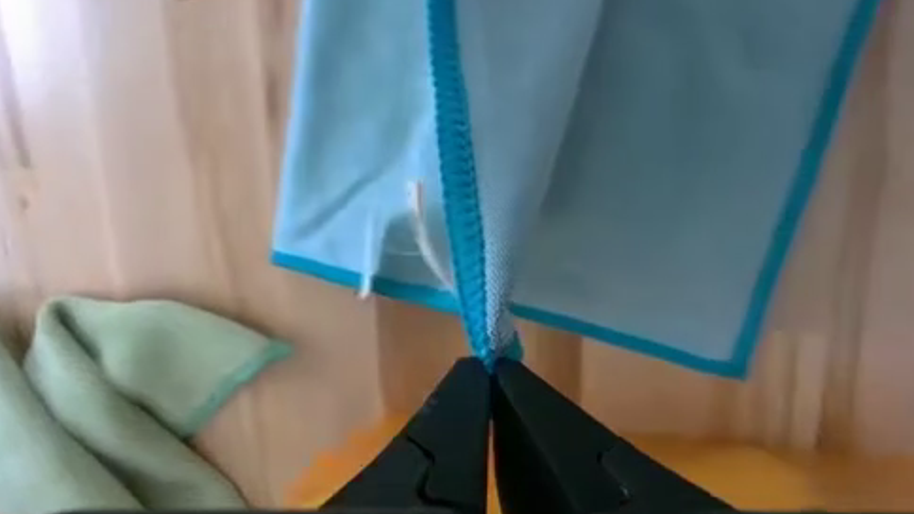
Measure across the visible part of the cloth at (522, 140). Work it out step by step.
Physical size ≈ 19.7 cm
Endpoints: (289, 127), (823, 157)
Apparent size = √((823 - 289)² + (157 - 127)²) = 535 px
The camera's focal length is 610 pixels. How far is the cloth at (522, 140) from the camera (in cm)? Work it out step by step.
Depth = focal length × physical size / apparent size = 610 × 19.7 / 535 = 22.5 cm
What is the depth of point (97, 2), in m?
0.267
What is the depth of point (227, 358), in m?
0.282
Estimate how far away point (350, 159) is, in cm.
24.9
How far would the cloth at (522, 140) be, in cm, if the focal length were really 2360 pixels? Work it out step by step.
Depth = focal length × physical size / apparent size = 2360 × 19.7 / 535 = 86.9 cm
